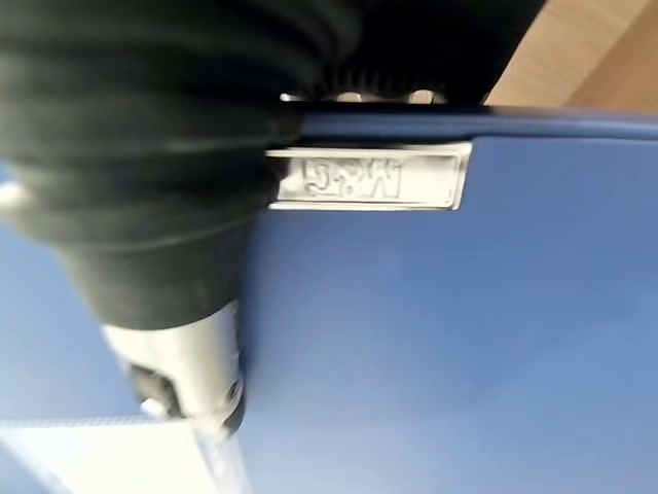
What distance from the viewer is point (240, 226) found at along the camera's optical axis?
0.067 metres

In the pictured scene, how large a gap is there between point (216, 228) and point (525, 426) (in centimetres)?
11.9

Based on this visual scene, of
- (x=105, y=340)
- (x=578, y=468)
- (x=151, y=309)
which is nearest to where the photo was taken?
(x=151, y=309)

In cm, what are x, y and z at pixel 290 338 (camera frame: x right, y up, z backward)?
(-0.6, -2.2, -9.4)

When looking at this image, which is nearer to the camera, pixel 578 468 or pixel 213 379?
pixel 213 379

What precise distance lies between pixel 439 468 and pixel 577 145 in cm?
11.5

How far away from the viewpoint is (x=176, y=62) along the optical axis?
4.4cm

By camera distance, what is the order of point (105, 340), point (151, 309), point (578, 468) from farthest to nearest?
point (578, 468) → point (105, 340) → point (151, 309)

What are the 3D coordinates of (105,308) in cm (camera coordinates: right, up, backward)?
(-4.2, -0.9, -6.7)

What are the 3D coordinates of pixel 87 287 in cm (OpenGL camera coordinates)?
(-4.4, -0.5, -6.4)

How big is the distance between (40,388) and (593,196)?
0.563 feet

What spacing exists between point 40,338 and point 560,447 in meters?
0.177

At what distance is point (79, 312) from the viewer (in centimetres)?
9.2

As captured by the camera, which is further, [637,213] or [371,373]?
[371,373]

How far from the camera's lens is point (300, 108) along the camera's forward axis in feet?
0.215

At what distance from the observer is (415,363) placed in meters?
0.097

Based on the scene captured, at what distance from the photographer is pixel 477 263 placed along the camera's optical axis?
0.082 m

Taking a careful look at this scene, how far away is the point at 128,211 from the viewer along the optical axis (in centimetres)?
5.3

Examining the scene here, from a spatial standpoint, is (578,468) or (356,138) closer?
(356,138)

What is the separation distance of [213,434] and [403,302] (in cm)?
6.8

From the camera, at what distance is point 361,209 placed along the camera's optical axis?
0.248 ft

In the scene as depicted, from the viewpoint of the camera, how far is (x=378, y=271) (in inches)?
3.27
